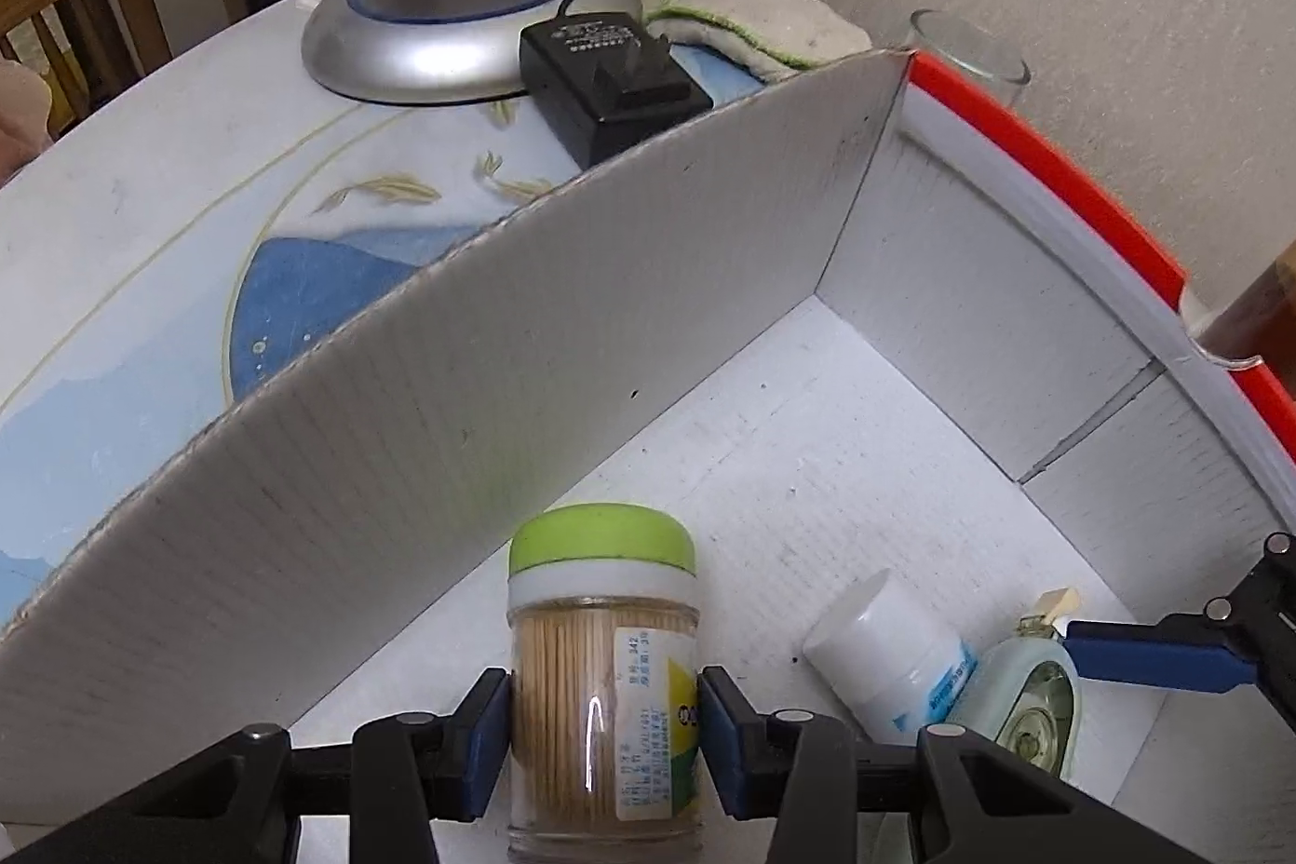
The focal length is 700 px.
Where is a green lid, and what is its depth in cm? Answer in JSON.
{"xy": [587, 530], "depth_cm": 14.7}
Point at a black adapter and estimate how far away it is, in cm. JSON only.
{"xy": [608, 84], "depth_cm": 22.3}
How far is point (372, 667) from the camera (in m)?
0.182
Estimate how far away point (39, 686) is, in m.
0.082
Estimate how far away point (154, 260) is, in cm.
23.5
